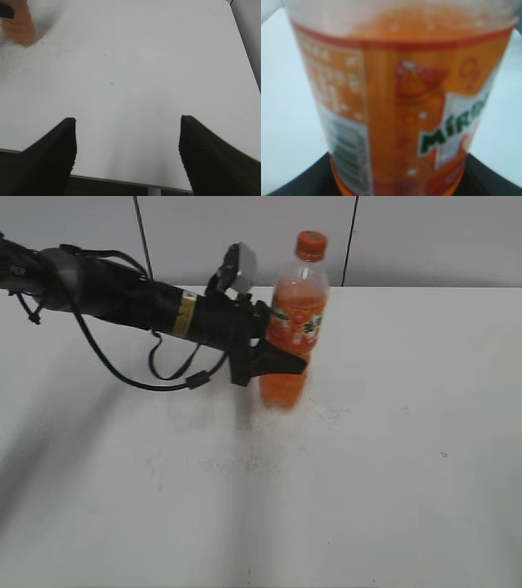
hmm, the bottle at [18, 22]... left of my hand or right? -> Left.
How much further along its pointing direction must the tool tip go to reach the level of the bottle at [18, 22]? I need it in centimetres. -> 35.4 cm.
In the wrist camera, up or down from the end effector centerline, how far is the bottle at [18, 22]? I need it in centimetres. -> Up 2.8 cm.
